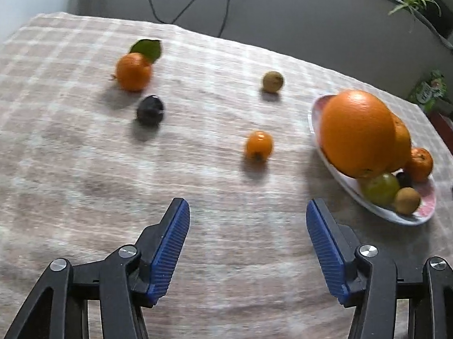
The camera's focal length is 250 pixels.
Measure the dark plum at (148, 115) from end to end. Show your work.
Real span ~ 2.8 cm
Endpoints: (146, 127), (154, 95)
Span in pixels = sqrt((154 - 146)**2 + (127 - 95)**2) = 33 px
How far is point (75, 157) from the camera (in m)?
0.15
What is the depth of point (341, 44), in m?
0.69
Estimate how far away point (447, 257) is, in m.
0.20
